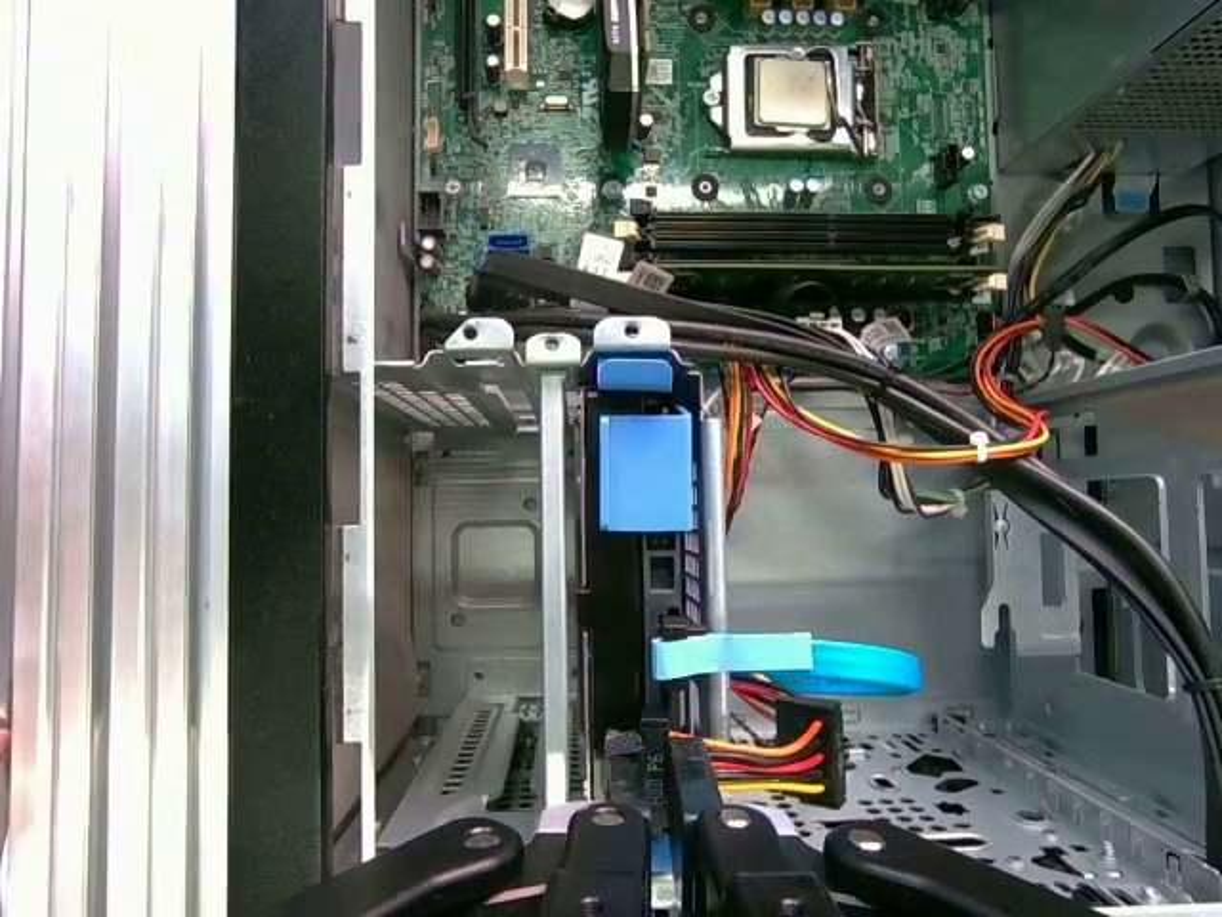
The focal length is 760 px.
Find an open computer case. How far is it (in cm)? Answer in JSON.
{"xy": [289, 383], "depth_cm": 15.0}
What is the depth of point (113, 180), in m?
0.323
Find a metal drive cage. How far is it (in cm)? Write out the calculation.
Position in the image: (554, 554)
Edge pixels: (532, 338), (615, 729)
Size in the image = sqrt((615 - 532)**2 + (729 - 338)**2) = 400 px
Actual size ~ 9.0 cm
Depth = focal length * actual size / size in the image = 760 * 9.0 / 400 = 17.1 cm
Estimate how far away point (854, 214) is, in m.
0.313
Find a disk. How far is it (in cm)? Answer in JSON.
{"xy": [640, 575], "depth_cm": 17.3}
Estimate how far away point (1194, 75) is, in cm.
26.1
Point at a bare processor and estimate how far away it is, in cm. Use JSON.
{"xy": [793, 92], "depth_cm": 31.5}
